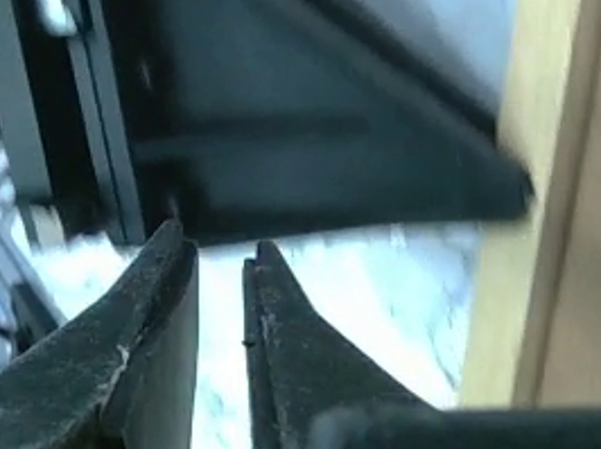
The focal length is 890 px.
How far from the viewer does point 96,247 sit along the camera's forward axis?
0.448 m

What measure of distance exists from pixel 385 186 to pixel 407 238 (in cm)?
5.3

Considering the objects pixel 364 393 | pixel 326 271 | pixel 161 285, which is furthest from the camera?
pixel 326 271

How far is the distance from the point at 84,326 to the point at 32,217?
85mm

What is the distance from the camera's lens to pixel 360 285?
257mm

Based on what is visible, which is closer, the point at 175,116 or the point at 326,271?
the point at 175,116

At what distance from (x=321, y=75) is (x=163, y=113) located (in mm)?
35

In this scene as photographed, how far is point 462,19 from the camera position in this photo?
208 millimetres

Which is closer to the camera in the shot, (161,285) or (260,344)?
(260,344)

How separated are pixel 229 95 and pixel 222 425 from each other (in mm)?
193

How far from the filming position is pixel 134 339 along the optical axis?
0.326ft

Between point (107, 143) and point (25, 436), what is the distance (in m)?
0.118

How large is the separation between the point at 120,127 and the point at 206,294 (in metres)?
0.169

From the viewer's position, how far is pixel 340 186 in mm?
187

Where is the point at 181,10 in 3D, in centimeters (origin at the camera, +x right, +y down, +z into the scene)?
(-2.5, -4.5, 18.0)

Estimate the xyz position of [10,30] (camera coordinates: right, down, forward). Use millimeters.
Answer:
(-59, -39, 174)

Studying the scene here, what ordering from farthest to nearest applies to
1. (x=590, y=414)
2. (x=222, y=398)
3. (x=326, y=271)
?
(x=222, y=398) > (x=326, y=271) > (x=590, y=414)

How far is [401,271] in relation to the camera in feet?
0.789

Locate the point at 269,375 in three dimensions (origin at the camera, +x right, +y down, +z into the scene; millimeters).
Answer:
(-3, 15, 91)

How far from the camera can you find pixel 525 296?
18.3 centimetres

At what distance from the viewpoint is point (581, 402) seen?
0.611 ft

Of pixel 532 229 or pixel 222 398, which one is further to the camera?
pixel 222 398

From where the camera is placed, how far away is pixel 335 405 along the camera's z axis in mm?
82
